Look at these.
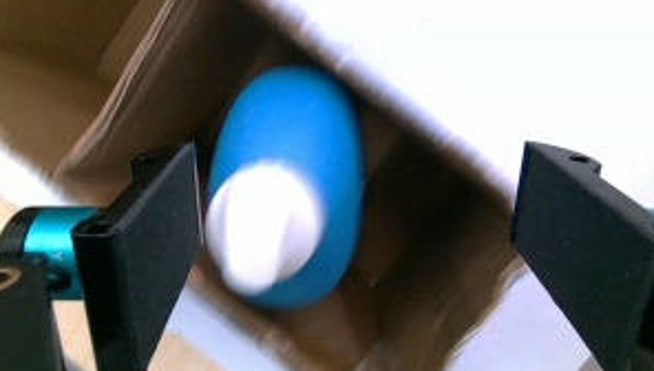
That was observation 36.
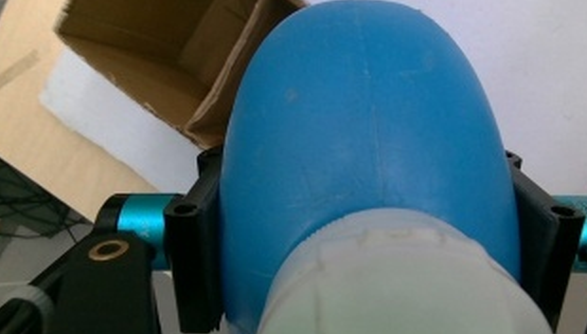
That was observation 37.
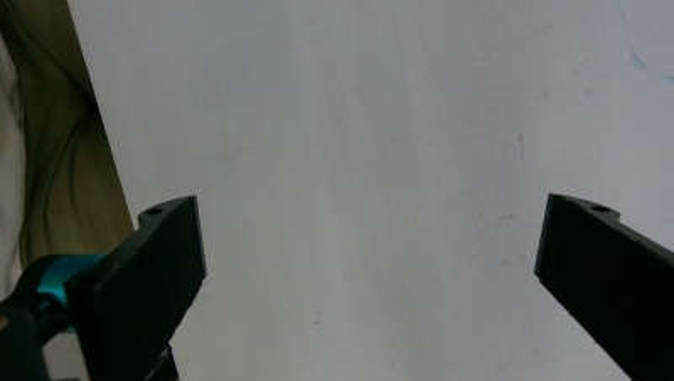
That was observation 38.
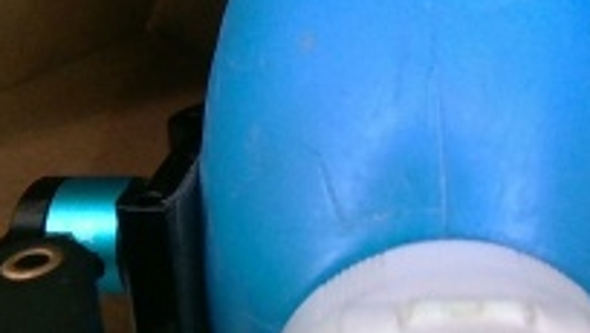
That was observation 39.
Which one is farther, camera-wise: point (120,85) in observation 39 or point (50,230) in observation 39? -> point (120,85) in observation 39
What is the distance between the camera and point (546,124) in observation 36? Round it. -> 0.32 m
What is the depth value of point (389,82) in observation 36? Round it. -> 0.32 m
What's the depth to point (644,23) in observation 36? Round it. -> 0.31 m
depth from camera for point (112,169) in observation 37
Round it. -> 0.45 m
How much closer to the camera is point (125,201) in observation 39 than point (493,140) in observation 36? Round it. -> 0.24 m
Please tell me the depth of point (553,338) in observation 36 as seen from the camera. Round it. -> 0.34 m
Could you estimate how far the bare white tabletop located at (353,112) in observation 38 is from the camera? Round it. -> 0.21 m
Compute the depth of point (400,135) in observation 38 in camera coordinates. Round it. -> 0.21 m
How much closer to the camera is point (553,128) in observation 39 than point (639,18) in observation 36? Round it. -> 0.23 m
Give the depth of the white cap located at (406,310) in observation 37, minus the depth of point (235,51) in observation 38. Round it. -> -0.16 m
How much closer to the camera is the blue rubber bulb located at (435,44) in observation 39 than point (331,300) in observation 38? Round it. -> 0.15 m
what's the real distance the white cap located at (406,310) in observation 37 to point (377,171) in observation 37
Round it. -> 0.03 m
